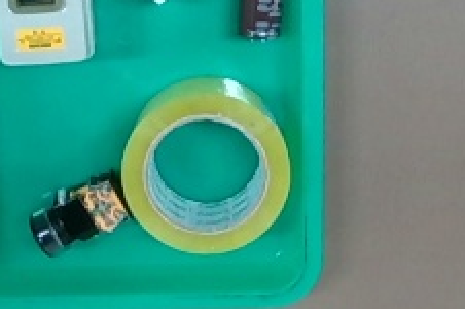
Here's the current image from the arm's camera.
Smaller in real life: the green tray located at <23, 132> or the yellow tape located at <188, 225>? yellow tape
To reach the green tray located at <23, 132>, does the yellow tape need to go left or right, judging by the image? left
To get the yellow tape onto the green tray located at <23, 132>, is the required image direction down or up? up
